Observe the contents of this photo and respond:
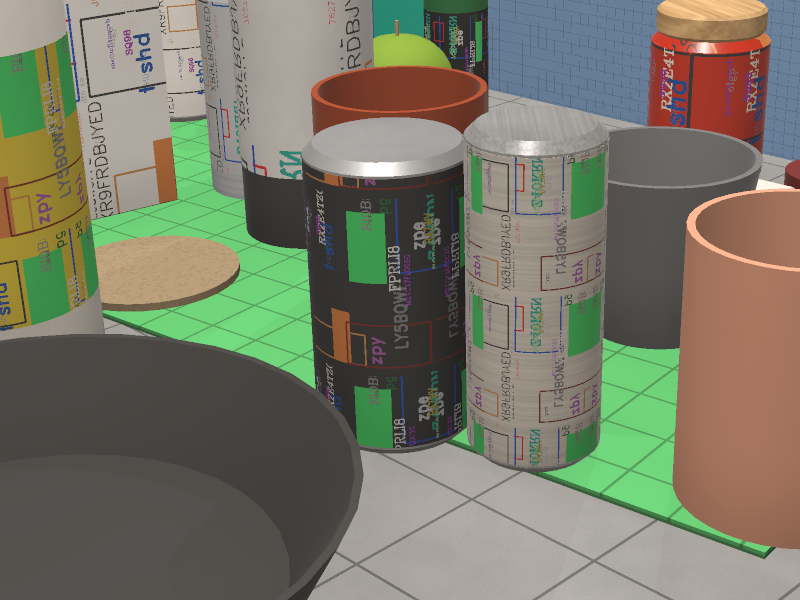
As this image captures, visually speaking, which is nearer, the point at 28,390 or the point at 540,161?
the point at 540,161

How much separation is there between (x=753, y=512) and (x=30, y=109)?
0.32 meters

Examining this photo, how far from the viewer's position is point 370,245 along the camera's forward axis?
52.7 centimetres

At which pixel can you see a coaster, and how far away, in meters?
[163, 272], 0.738 meters

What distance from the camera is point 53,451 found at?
571 mm

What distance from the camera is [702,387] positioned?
1.630ft

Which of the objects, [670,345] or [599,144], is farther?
[670,345]

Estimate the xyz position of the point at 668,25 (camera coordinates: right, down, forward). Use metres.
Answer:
(0.155, -0.158, 0.818)

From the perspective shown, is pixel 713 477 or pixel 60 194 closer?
pixel 713 477

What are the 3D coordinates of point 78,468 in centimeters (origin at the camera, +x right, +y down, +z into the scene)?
(-12.7, 6.7, 56.1)

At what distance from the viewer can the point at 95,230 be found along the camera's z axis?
0.81 metres

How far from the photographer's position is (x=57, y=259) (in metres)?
0.60

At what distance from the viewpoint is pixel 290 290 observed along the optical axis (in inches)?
28.40

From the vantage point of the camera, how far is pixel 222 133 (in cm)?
83.9

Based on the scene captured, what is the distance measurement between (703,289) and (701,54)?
0.36 meters

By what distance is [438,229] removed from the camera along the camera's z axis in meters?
0.53

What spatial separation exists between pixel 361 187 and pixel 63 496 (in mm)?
165

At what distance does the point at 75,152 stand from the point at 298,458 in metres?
0.18
